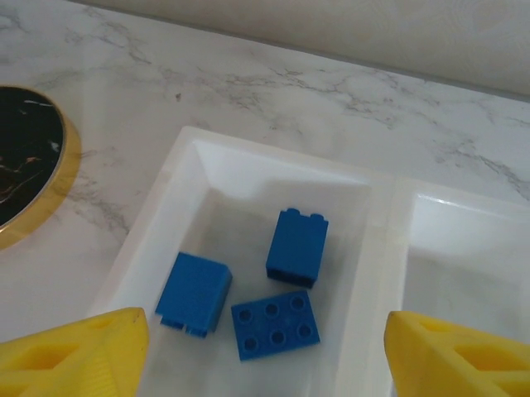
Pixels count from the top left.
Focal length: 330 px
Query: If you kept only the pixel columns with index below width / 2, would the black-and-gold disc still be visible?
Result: yes
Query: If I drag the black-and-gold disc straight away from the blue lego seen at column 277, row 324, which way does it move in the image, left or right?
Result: left
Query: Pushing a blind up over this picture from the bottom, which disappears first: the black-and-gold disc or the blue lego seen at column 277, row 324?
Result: the blue lego
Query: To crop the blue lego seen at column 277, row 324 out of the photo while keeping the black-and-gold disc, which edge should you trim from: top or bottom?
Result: bottom
